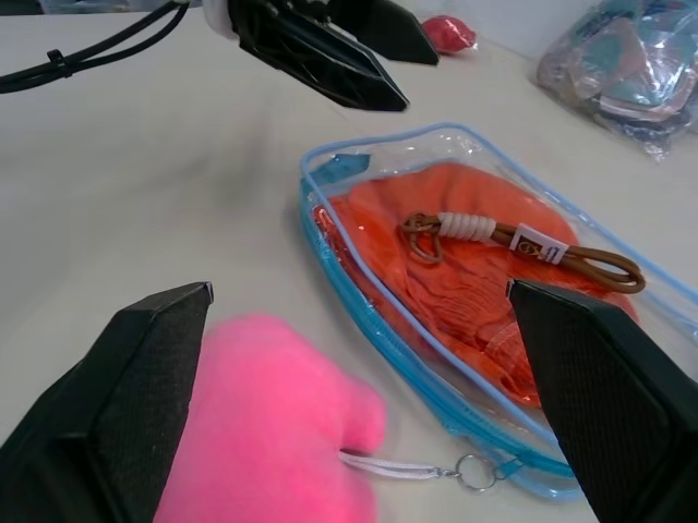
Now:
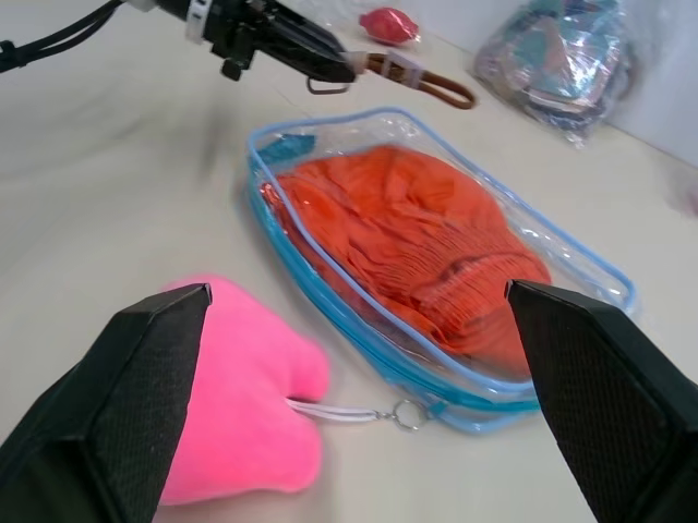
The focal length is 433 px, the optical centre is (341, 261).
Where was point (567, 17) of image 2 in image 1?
[646, 17]
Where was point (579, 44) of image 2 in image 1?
[660, 46]
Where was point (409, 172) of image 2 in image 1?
[470, 193]
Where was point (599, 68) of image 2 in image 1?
[684, 71]
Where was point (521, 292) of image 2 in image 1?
on the gripper
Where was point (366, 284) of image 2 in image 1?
[426, 320]
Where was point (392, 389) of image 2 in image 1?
[454, 441]
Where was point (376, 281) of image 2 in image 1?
[437, 317]
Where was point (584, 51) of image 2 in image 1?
[666, 54]
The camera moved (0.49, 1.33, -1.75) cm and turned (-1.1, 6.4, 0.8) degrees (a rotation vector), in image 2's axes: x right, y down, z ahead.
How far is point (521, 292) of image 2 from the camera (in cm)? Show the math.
In image 1: it moves with the camera, so can't triangulate
Depth by eye ~ 9.5 cm
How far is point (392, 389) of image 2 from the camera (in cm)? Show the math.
In image 1: (454, 441)
Lens distortion: small
With the camera's turn undone = (454, 441) rotated by (1.1, -6.4, -0.8) degrees = (405, 426)
Parallax in y = 426 - 389 = 37 px
Pixels from centre = 426 - 261 = 165 px
Depth = (focal length * move down - pixels from centre * move ahead) / parallax = (433 * 1.33 - 165 * (-1.75)) / 37 = (575.89 - (-288.75)) / 37 = 864.64 / 37 = 23.4 cm
